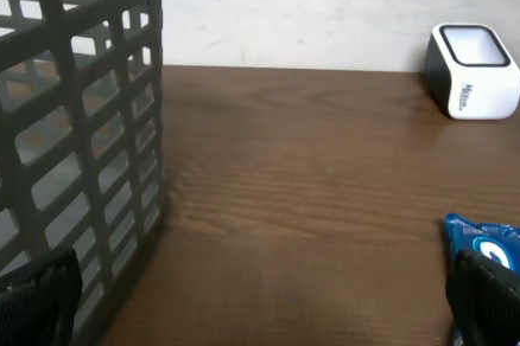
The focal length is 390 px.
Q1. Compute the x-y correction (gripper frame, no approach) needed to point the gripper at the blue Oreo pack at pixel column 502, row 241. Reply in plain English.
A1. Move 180 mm right and 125 mm down.

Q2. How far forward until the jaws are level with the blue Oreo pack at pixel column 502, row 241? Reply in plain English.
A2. The blue Oreo pack at pixel column 502, row 241: 149 mm.

